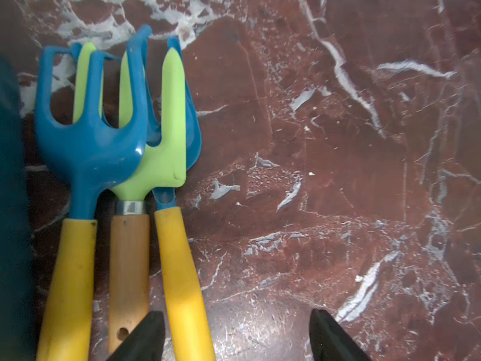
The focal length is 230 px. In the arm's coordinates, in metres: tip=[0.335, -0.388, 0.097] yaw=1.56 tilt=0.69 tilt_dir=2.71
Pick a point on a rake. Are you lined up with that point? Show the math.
Rake: at (183, 288)
Spot straight below the gripper: (203, 280)
Offset right in the picture ≈ -0.016 m
Offset up in the picture ≈ 0.002 m
Picture right, in the arm's axes = (cos(yaw), sin(yaw)) = (cos(1.56), sin(1.56)) = (0.011, 1.000)
Picture up, in the arm's axes = (-sin(yaw), cos(yaw)) = (-1.000, 0.011)
Move = offset right * picture right + offset up * picture up = -0.016 * (0.011, 1.000) + 0.002 * (-1.000, 0.011) = (-0.002, -0.016) m
New position = tip + move = (0.335, -0.388) + (-0.002, -0.016) = (0.333, -0.404) m
Length of the move = sqrt((-0.002)^2 + (-0.016)^2) = 0.016 m
Lined up (within 0.02 m)? 0.016 < 0.02, so yes
